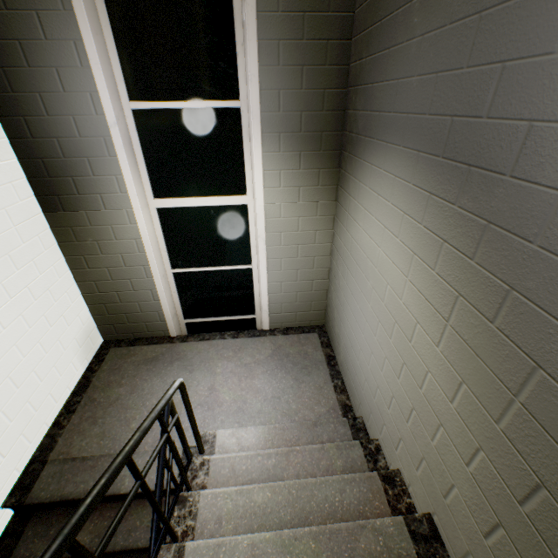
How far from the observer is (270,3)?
7.02 feet

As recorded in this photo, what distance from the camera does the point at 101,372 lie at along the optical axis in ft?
10.7

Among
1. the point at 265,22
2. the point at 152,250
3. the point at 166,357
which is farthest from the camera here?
the point at 166,357

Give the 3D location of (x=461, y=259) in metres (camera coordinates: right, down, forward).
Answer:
(0.79, -0.08, 1.21)

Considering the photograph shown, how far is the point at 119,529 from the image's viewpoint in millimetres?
2195

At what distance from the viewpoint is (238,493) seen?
5.90ft

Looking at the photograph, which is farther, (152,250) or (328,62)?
(152,250)

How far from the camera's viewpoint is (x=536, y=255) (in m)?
0.88

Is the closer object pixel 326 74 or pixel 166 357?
pixel 326 74

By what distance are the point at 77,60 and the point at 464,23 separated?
269cm

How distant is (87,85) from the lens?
231 cm

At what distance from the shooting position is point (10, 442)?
7.55ft

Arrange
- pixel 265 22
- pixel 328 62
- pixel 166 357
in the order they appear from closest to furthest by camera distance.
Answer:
pixel 265 22, pixel 328 62, pixel 166 357

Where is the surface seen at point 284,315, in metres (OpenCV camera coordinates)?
(0.08, 0.49, 3.78)

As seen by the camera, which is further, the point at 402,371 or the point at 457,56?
the point at 402,371

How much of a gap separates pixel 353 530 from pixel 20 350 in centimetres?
293

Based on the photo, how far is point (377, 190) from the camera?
6.56ft

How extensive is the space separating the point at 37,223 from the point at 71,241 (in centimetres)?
32

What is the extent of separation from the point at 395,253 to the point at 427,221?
1.25 feet

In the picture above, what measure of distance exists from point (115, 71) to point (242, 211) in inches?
63.7

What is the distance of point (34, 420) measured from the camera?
2555 millimetres

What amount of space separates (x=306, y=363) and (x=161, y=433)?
1.90 meters

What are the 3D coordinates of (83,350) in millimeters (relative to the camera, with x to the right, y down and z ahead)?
(-2318, 842, 3305)
